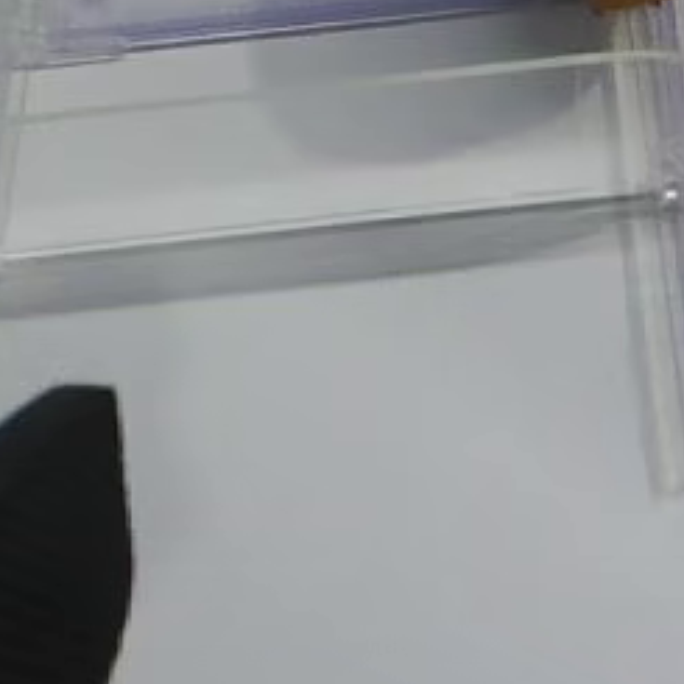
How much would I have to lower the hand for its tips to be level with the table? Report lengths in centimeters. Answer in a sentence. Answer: To bring its tips level with the table, the hand must descend 16.1 cm.
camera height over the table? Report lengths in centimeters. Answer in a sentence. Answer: The camera is 27.9 cm above the table.
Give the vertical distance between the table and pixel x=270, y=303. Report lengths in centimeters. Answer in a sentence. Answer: Relative to the table, the height of pixel x=270, y=303 is 0.0 cm.
